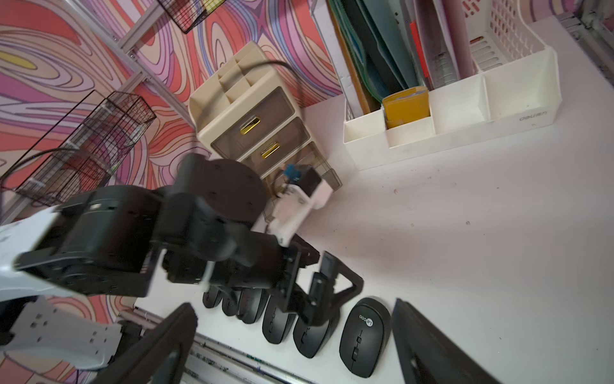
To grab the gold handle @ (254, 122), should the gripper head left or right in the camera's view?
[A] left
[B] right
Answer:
A
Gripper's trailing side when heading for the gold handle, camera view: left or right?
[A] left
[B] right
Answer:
B
